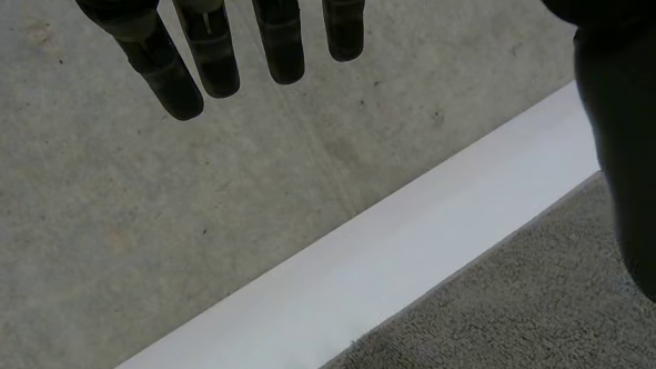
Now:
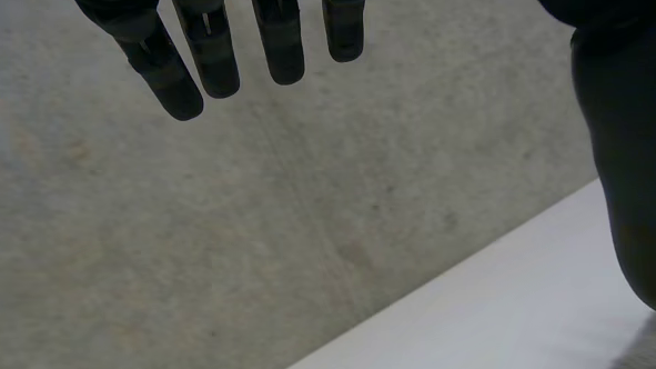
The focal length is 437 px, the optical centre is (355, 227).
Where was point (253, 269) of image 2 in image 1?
[241, 166]
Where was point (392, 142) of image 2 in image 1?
[378, 33]
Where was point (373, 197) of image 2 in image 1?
[360, 91]
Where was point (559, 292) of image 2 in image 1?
[549, 171]
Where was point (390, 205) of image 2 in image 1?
[377, 100]
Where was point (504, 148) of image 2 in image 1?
[491, 42]
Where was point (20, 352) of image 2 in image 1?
[6, 252]
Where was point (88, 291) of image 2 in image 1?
[70, 189]
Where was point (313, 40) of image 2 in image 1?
out of view
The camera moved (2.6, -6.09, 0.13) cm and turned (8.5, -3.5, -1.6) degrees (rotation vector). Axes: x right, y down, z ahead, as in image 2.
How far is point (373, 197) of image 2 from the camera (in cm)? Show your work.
Match in image 1: (360, 91)
Lens distortion: small
Corrected for the turn = (360, 91) rotated by (-8.5, 3.5, 1.6) degrees = (389, 160)
Parallax in y = 160 − 197 = -37 px
Pixels from centre = 160 − 227 = -67 px
Depth = (focal length × move down − pixels from centre × move ahead) / parallax = (437 × (-6.09) − (-67) × 0.13) / (-37) = (-2661.33 − (-8.71)) / (-37) = -2652.62 / (-37) = 71.7 cm
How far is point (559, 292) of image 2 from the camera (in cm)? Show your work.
Match in image 1: (549, 171)
Lens distortion: small
Corrected for the turn = (549, 171) rotated by (-8.5, 3.5, 1.6) degrees = (581, 241)
Parallax in y = 241 − 292 = -51 px
Pixels from centre = 241 − 227 = 14 px
Depth = (focal length × move down − pixels from centre × move ahead) / parallax = (437 × (-6.09) − 14 × 0.13) / (-51) = (-2661.33 − 1.82) / (-51) = -2663.15 / (-51) = 52.2 cm
